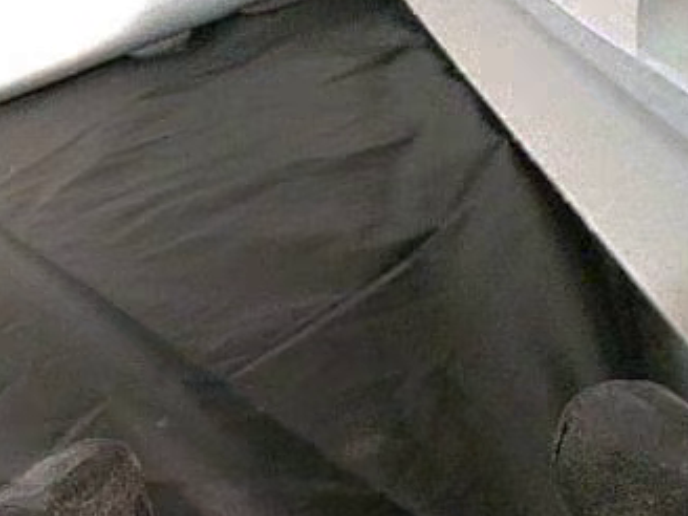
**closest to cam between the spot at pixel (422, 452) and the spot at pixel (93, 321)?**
spot at pixel (422, 452)

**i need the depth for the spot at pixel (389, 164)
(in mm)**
321

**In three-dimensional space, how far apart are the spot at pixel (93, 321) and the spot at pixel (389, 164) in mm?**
121

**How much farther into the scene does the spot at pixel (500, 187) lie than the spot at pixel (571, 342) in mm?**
72

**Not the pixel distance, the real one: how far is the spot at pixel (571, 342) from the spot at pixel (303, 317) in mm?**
78

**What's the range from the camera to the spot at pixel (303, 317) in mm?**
250

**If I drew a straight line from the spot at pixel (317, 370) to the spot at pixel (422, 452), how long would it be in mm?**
45

